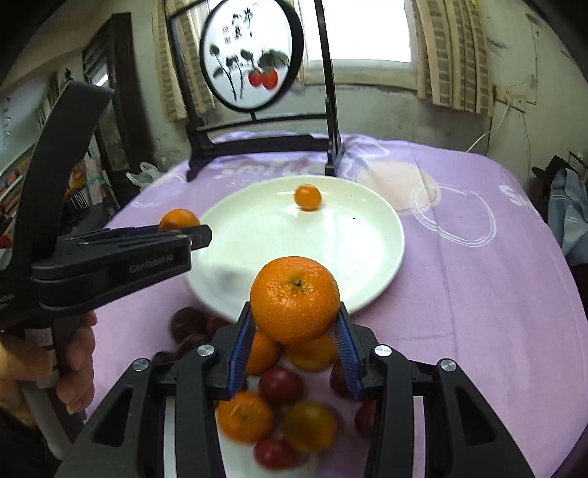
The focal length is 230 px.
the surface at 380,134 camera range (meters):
0.902
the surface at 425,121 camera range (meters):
0.772
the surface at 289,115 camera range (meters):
0.395
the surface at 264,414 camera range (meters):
0.127
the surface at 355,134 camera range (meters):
0.517
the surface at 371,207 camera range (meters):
0.284
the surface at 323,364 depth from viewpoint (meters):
0.157
